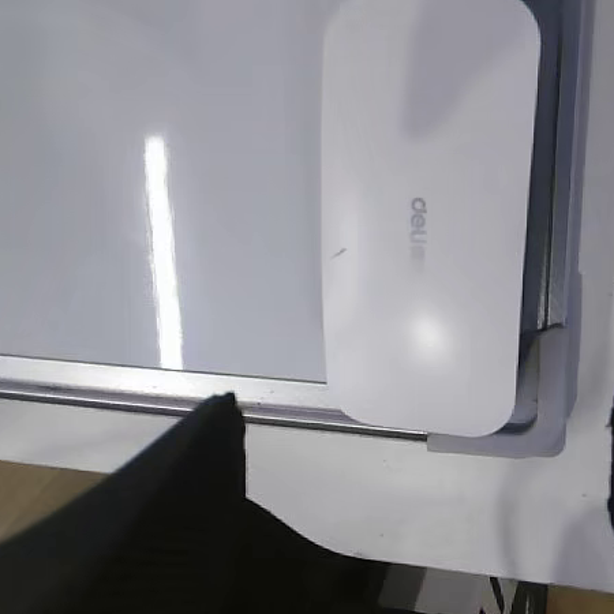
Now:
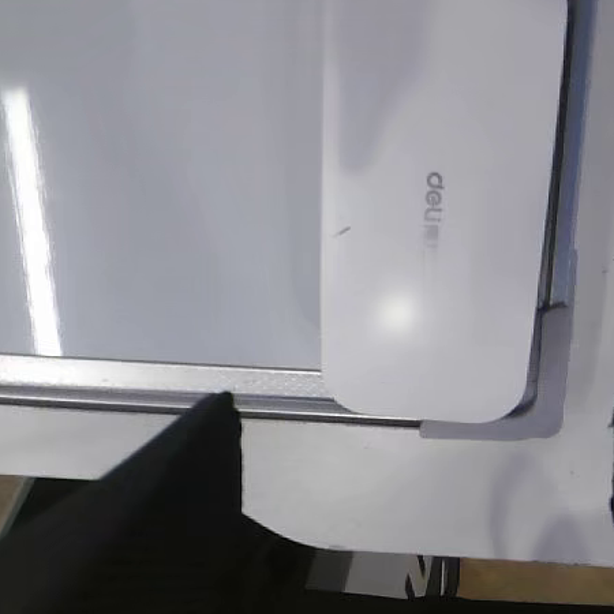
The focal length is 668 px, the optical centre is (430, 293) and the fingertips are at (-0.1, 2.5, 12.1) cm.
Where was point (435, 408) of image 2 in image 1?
[427, 418]
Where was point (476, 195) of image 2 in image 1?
[456, 218]
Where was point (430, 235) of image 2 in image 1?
[416, 255]
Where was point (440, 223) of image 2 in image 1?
[425, 244]
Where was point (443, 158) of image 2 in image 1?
[425, 183]
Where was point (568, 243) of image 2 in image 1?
[564, 265]
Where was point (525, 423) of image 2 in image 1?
[527, 441]
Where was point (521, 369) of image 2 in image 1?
[510, 384]
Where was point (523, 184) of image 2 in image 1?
[499, 206]
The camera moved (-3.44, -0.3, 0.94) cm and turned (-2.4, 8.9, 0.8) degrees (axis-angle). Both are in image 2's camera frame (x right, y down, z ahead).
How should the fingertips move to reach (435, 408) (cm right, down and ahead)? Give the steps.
Same point in image 1: (427, 418)
Lens distortion: small
Without the rotation = (427, 418) rotated by (2.4, -8.9, -0.8) degrees = (324, 391)
Disparity in x = 324 - 435 = -111 px
Pixels from centre = 324 - 430 = -106 px
Depth = (focal length * move right - pixels from centre * move ahead) / disparity = (668 * (-3.44) - (-106) * 0.94) / (-111) = (-2297.92 - (-99.64)) / (-111) = -2198.28 / (-111) = 19.8 cm
Right of the camera = (x - centre x) * depth / focal length = (435 - 430) * 19.8 / 668 = 0.1 cm
Down from the camera = (y - centre y) * depth / focal length = (408 - 293) * 19.8 / 668 = 3.4 cm
Offset = (right, down, depth) - fingertips = (0.1, 3.4, 19.8) - (-0.1, 2.5, 12.1) = (0.2, 0.9, 7.7) cm
Would closing now pinch that exact spot? no
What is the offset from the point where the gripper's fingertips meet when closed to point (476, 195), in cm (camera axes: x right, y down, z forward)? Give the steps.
Same point in image 1: (456, 218)
Lens distortion: small
Without the rotation = (456, 218) rotated by (2.4, -8.9, -0.8) degrees = (350, 189)
Disparity in x = 350 - 476 = -126 px
Pixels from centre = 350 - 430 = -80 px
Depth = (focal length * move right - pixels from centre * move ahead) / disparity = (668 * (-3.44) - (-80) * 0.94) / (-126) = (-2297.92 - (-75.2)) / (-126) = -2222.72 / (-126) = 17.6 cm
Right of the camera = (x - centre x) * depth / focal length = (476 - 430) * 17.6 / 668 = 1.2 cm
Down from the camera = (y - centre y) * depth / focal length = (195 - 293) * 17.6 / 668 = -2.6 cm
Offset = (right, down, depth) - fingertips = (1.2, -2.6, 17.6) - (-0.1, 2.5, 12.1) = (1.3, -5.1, 5.5) cm
Would closing now pinch that exact spot? no
